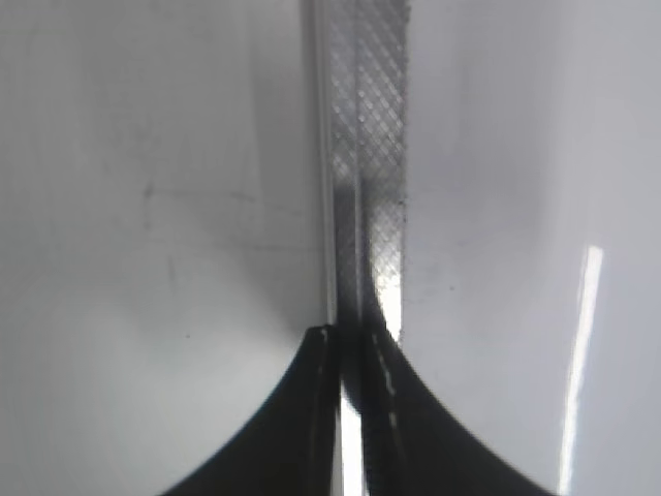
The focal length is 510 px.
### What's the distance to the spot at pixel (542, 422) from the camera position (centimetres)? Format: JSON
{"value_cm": 14.1}

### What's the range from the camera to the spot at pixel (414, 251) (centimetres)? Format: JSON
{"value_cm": 11.9}

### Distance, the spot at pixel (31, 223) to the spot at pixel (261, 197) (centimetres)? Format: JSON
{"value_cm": 4.8}

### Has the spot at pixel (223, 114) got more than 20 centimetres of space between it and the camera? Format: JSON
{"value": false}

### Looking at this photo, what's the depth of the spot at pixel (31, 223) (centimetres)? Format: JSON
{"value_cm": 10.8}

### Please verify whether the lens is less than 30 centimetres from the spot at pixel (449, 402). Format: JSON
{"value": true}

